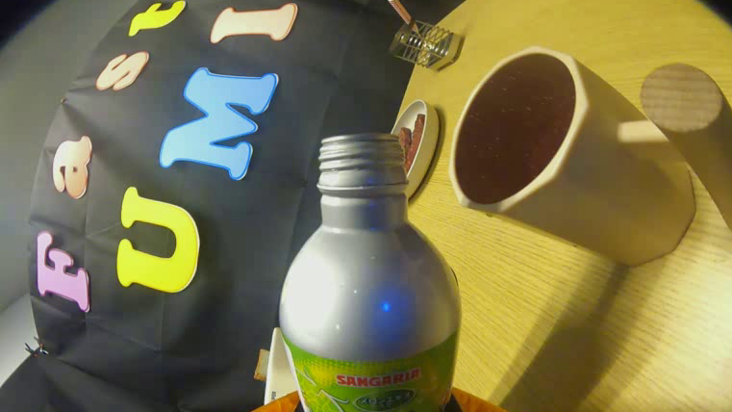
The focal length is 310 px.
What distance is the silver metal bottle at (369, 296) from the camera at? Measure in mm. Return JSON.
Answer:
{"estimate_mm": 80}
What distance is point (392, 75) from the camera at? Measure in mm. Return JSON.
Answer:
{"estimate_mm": 783}
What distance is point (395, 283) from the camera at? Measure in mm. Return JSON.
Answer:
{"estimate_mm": 83}
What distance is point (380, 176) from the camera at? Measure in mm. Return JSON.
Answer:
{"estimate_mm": 90}
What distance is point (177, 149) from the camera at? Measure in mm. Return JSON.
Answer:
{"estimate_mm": 704}
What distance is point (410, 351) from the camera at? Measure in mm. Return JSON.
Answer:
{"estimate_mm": 78}
